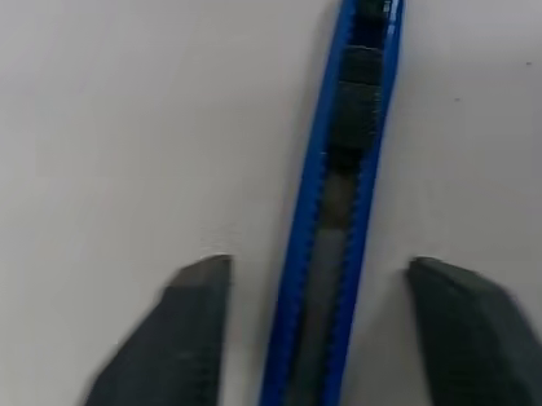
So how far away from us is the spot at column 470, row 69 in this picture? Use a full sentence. The camera's distance to the spot at column 470, row 69 comes out to 11.9 cm.
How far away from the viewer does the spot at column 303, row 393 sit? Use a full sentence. The camera's distance to the spot at column 303, row 393 comes out to 9.6 cm.
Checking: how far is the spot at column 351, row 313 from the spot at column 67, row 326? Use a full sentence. As the crow flies, the spot at column 351, row 313 to the spot at column 67, row 326 is 5.9 cm.
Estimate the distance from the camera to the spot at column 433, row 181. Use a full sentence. The distance from the camera to the spot at column 433, row 181 is 11.1 cm.
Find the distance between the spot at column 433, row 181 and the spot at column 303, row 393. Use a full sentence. distance from the spot at column 433, row 181 to the spot at column 303, row 393 is roughly 5.3 cm
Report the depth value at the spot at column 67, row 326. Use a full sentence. Looking through the camera, the spot at column 67, row 326 is about 10.6 cm away.
